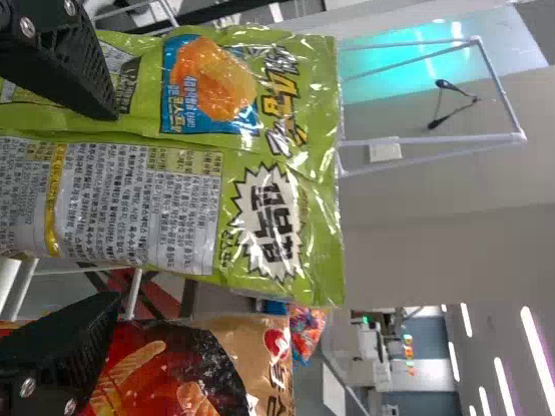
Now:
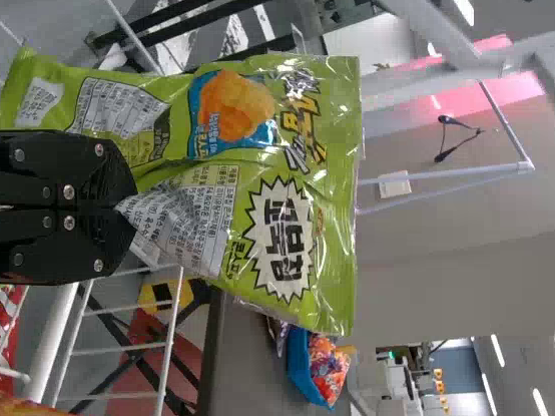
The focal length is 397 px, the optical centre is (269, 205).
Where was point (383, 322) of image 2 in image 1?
[361, 285]
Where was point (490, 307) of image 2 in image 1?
[467, 276]
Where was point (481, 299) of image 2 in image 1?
[459, 268]
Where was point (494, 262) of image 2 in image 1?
[476, 232]
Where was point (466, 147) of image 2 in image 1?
[461, 115]
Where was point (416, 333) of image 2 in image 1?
[392, 297]
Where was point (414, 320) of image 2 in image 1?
[392, 284]
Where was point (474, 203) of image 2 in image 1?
[462, 173]
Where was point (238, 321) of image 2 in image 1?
hidden
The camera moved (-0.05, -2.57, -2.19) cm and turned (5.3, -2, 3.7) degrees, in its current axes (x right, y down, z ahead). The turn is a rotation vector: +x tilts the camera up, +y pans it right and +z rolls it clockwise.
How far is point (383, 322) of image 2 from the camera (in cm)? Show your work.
Match in image 1: (361, 285)
Lens distortion: small
Without the rotation = (361, 285) rotated by (-5.3, 2, -3.7) degrees = (384, 318)
Shift in y = 318 − 322 = -4 px, too small to triangulate
Estimated depth ≈ 171.3 cm
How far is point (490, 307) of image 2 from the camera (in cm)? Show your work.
Match in image 1: (467, 276)
Lens distortion: small
Without the rotation = (467, 276) rotated by (-5.3, 2, -3.7) degrees = (494, 302)
Shift in y = 302 − 307 = -5 px, too small to triangulate
Estimated depth ≈ 154.9 cm
